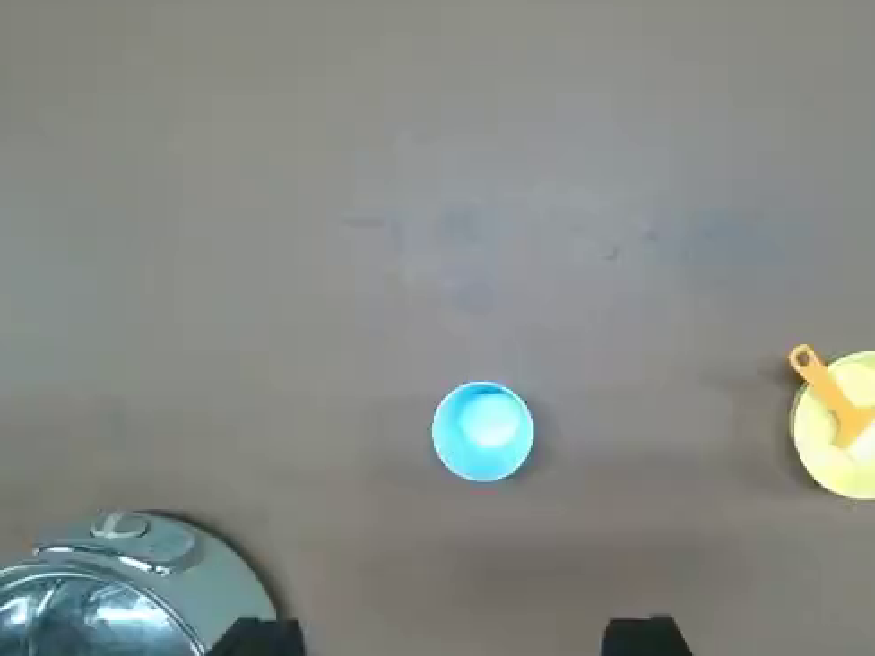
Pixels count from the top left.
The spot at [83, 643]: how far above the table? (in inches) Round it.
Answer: 5
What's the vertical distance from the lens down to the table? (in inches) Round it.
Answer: 24
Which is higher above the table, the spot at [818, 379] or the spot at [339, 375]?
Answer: spot at [818, 379]
